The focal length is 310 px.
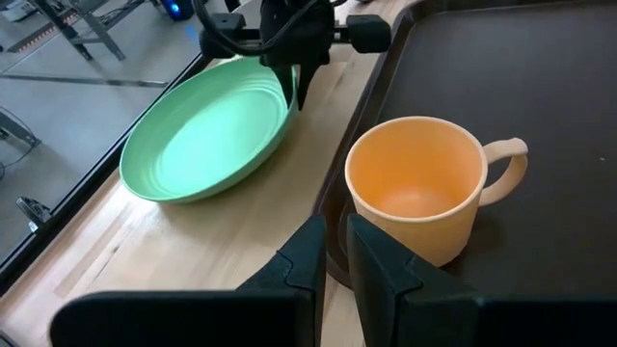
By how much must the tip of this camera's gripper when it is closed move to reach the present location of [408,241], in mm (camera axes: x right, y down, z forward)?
(52, 22, 89)

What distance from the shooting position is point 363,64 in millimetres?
447

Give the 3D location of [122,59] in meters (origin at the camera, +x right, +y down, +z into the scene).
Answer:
(-2.078, -1.293, 3.421)

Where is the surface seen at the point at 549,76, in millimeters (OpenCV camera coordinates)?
(257, -108, 333)

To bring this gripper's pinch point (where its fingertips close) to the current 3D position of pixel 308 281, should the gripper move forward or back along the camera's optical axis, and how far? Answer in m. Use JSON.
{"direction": "back", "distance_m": 0.047}

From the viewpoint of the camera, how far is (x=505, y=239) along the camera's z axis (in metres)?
0.244

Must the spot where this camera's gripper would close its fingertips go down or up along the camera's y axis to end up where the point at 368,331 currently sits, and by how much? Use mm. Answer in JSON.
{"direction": "down", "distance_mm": 22}

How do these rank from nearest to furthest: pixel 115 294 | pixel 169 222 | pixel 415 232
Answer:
1. pixel 115 294
2. pixel 415 232
3. pixel 169 222

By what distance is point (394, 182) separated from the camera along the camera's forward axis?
255 millimetres

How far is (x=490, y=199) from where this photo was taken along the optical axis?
23.1 centimetres

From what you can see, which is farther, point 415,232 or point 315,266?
point 415,232

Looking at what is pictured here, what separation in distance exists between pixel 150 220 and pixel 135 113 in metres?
2.629

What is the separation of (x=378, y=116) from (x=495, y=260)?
19.7cm

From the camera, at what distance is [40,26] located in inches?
158.45

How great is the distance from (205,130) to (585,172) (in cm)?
42.4

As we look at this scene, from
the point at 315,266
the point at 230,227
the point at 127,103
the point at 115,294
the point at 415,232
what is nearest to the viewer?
the point at 115,294

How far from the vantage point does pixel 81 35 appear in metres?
3.462

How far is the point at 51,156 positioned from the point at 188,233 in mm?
2976

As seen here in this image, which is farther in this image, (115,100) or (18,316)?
(115,100)

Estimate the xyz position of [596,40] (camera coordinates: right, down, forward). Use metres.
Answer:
(0.320, -0.152, 0.347)

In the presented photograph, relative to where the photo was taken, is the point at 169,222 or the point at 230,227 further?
the point at 169,222

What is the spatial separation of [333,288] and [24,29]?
5.754 m

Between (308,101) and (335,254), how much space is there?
0.775 ft

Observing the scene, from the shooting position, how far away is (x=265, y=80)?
45.5 centimetres

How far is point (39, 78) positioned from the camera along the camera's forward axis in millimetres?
3744

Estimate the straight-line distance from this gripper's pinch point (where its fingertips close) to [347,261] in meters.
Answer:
0.164

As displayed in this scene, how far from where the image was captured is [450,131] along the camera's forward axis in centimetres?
21.4
